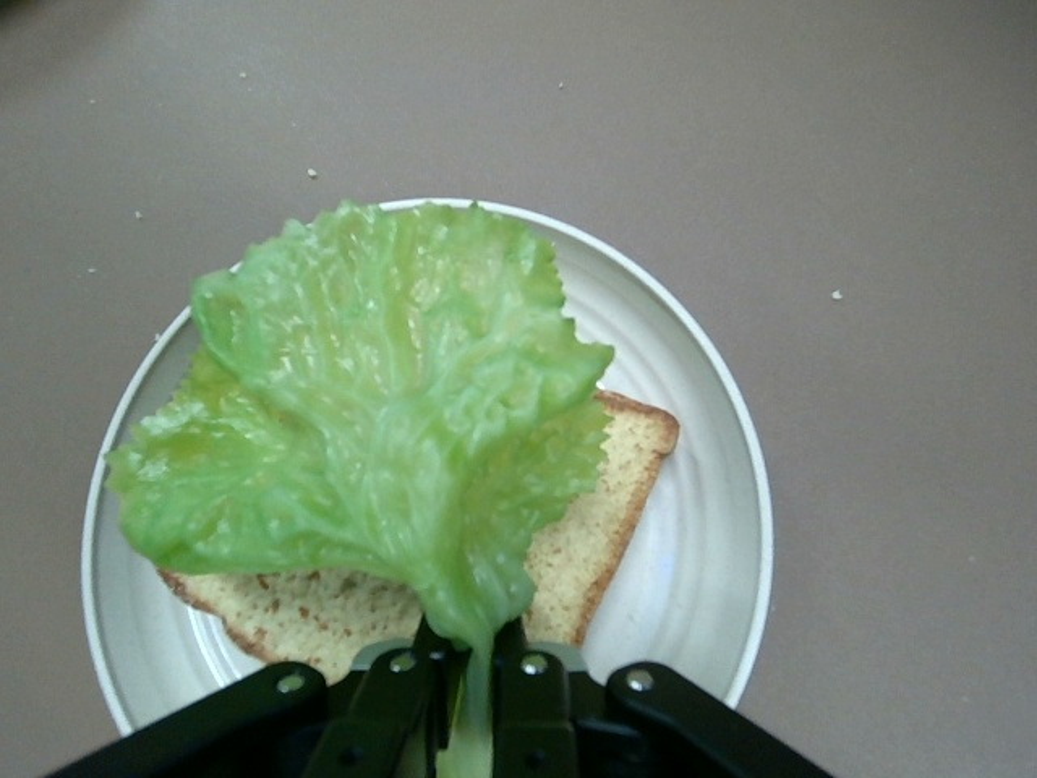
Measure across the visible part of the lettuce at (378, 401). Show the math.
Real size ~ 9.0 cm
Endpoints: (195, 355), (599, 457)
Size in pixels = sqrt((599 - 195)**2 + (457 - 355)**2) = 417 px
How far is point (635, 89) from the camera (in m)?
0.237
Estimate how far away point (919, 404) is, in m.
0.208
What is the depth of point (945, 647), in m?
0.191
